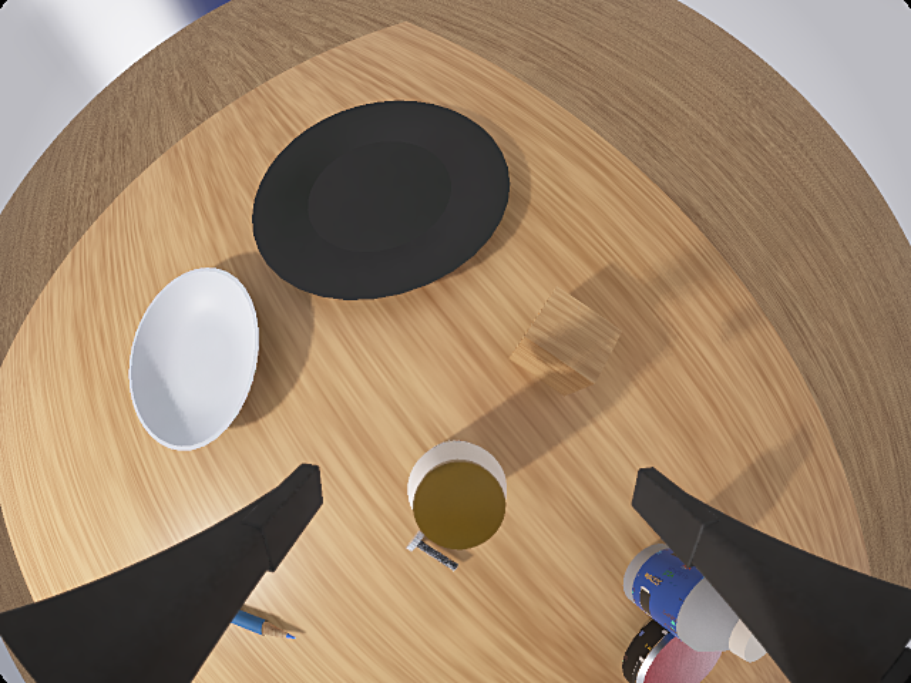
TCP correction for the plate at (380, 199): left 0.071 m, up 0.155 m
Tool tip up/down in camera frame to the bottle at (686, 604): down
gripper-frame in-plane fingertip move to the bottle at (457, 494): left 0.008 m, up 0.000 m
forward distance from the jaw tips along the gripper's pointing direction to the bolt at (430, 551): 0.084 m
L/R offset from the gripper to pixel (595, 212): right 0.111 m
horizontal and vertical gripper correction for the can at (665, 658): right 0.140 m, down 0.178 m
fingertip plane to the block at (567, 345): 0.083 m
